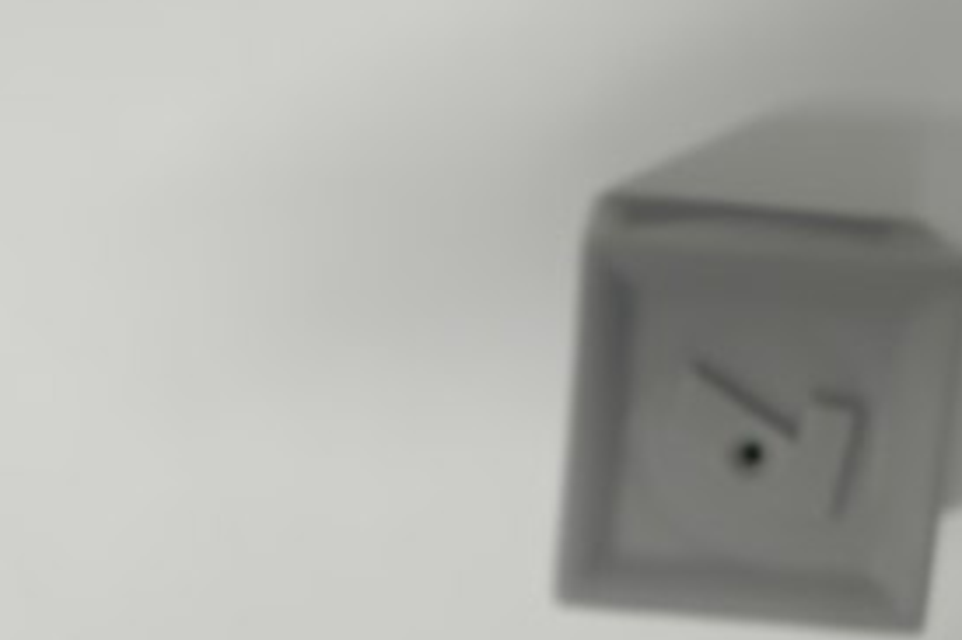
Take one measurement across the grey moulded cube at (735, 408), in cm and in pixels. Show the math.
Actual size ≈ 5.2 cm
Edges: (576, 394), (949, 427)
Size in pixels = √((949 - 576)² + (427 - 394)²) = 374 px
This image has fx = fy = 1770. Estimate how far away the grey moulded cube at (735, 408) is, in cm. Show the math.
Distance from the camera = focal length × actual size / size in pixels = 1770 × 5.2 / 374 = 24.6 cm
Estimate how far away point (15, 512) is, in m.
0.30
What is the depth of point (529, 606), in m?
0.31
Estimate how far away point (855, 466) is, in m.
0.25
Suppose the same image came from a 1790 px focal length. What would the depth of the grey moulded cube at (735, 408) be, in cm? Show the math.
Distance from the camera = focal length × actual size / size in pixels = 1790 × 5.2 / 374 = 24.9 cm
